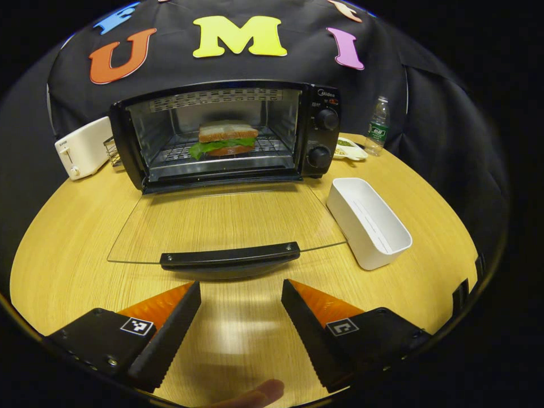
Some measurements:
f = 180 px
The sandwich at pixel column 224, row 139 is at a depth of 30.1 cm.
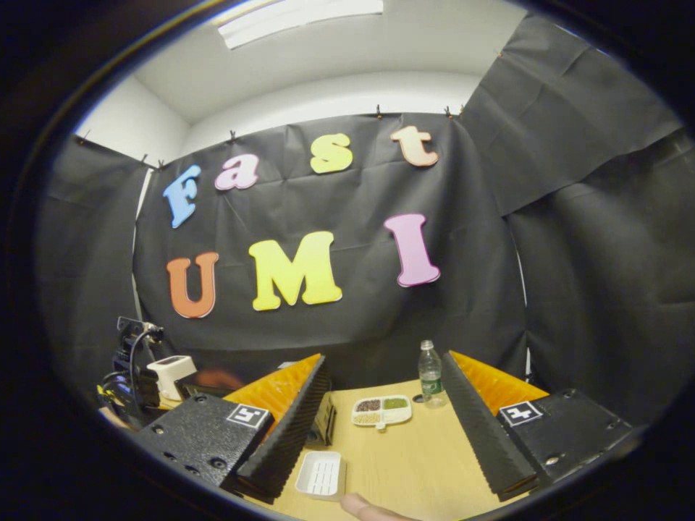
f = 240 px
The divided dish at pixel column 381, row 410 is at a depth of 49.8 cm.
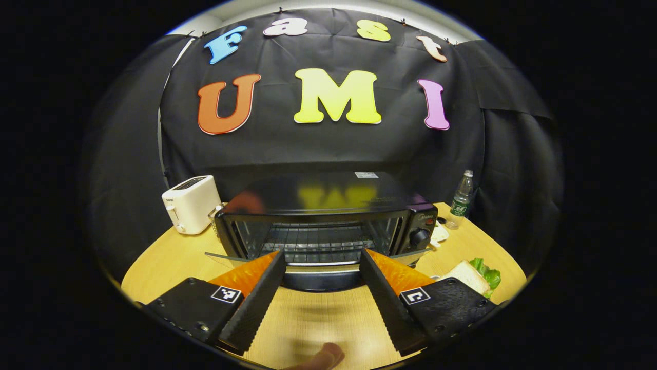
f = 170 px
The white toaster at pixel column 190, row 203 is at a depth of 36.0 cm.
